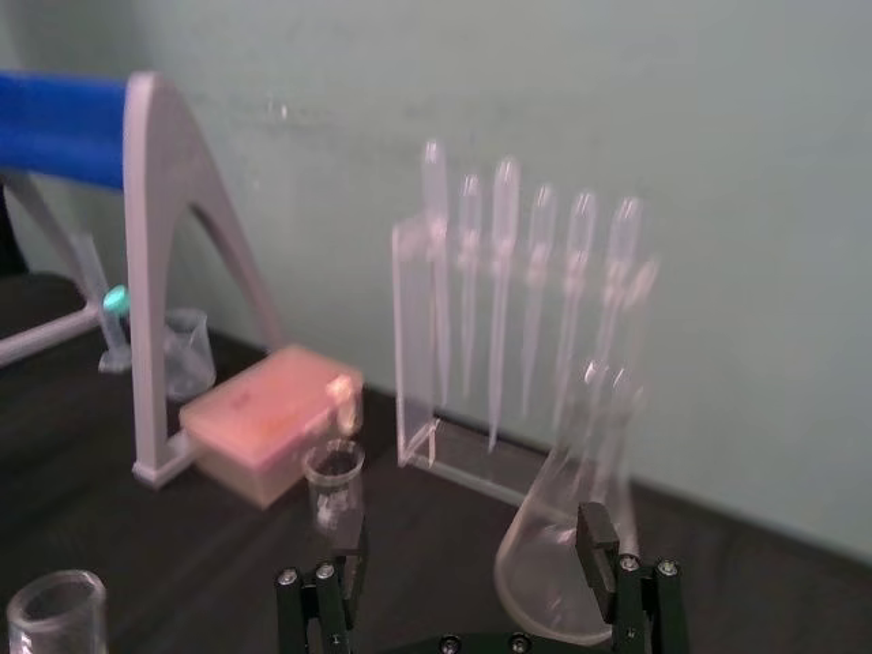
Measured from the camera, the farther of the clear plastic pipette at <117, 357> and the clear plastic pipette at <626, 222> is the clear plastic pipette at <117, 357>.
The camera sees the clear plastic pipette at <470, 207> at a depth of 32.7 centimeters.
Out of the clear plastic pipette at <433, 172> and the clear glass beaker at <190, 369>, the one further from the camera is the clear glass beaker.
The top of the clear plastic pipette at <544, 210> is 21.0 centimeters above the table.
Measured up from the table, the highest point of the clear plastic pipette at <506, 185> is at 22.5 centimeters.
